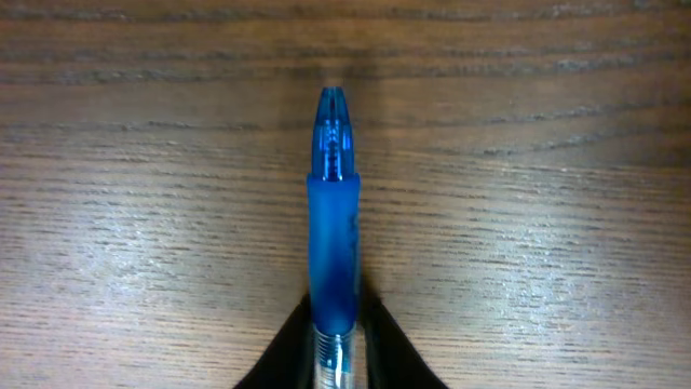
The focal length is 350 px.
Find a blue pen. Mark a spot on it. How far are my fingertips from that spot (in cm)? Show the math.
Where the fingertips would meet: pixel (343, 319), depth ~ 9.5 cm
Blue pen: pixel (332, 178), depth ~ 7.1 cm
Forward = object depth - fingertip depth = 7.1 - 9.5 = -2.4 cm
Right of the fingertips ~ -0.2 cm
Down from the fingertips ~ -3.7 cm
Total distance = sqrt(forward**2 + right**2 + down**2) = sqrt((-2.4)**2 + (-0.2)**2 + (-3.7)**2) = 4.4 cm
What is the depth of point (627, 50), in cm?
6.6
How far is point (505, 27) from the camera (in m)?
0.065
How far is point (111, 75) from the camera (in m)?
0.071
